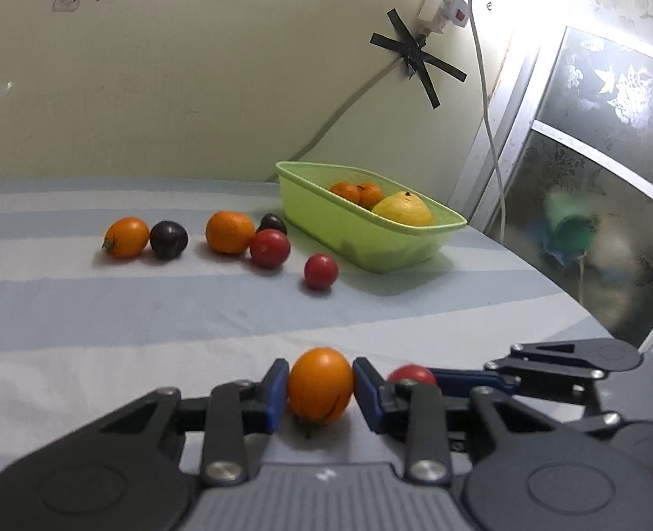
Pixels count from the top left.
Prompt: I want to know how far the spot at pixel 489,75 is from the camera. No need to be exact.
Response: It's about 58 centimeters away.

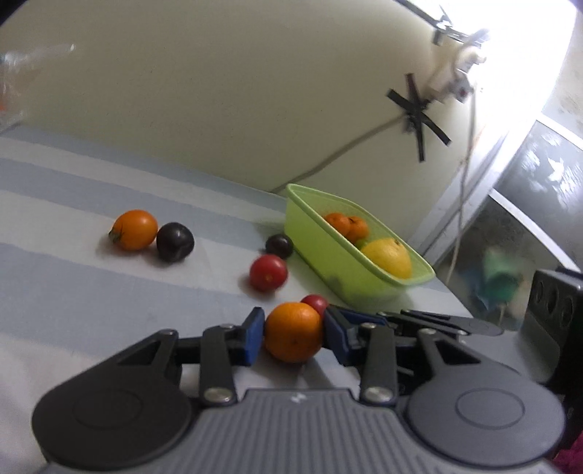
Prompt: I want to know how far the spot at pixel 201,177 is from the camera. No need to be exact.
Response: It's about 35 centimeters away.

